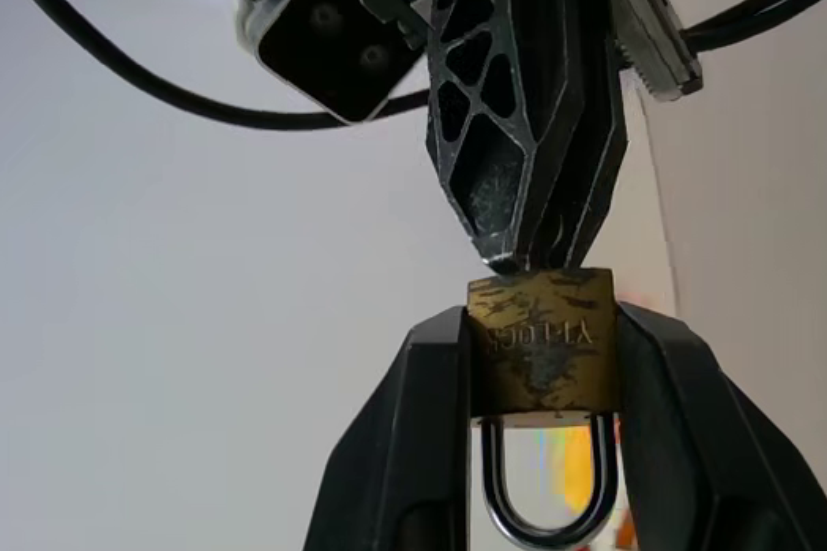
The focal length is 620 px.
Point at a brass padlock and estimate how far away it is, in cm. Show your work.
Pixel: (540, 354)
Edges: (540, 271), (544, 412)
Size in pixels = √((544 − 540)² + (412 − 271)²) = 141 px
Actual size ≈ 2.1 cm
Depth = focal length × actual size / size in pixels = 620 × 2.1 / 141 = 9.2 cm
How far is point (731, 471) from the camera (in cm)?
6.2
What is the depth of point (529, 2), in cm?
10.0
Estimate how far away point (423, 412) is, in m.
0.07
